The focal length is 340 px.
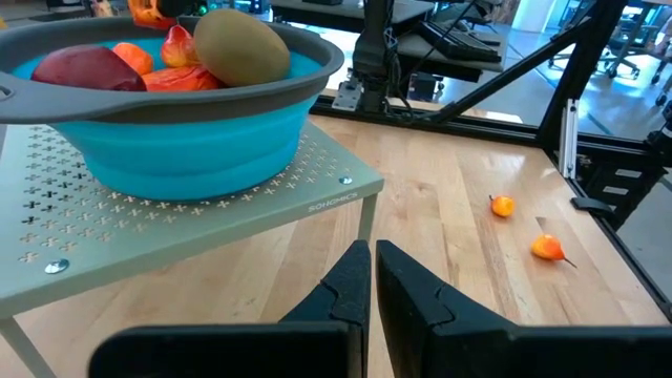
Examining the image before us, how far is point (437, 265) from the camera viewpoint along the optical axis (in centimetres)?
39.5

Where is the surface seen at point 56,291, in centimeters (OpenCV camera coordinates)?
(-13.0, 4.5, 15.5)

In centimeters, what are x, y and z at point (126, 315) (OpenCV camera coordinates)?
(-19.4, 11.2, 30.9)

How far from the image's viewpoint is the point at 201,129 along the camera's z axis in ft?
0.504

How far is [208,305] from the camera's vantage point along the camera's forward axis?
326 millimetres

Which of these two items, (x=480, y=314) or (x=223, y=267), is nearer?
(x=480, y=314)

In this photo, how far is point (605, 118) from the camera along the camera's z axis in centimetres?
306.5

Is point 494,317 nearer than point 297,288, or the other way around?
point 494,317

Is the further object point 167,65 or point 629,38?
point 629,38

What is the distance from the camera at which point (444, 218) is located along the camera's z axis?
0.469 m

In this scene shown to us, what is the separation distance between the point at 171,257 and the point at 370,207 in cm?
14.7

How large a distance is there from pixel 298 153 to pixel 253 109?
11.5 cm

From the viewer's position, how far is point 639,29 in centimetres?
371.6

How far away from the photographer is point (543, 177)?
59.0cm

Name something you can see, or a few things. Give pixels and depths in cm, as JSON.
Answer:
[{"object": "stand", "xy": [210, 210], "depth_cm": 20.5}]

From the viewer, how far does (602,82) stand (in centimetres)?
401.1

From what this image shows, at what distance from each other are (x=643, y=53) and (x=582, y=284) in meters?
4.785

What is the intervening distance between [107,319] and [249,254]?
0.142m
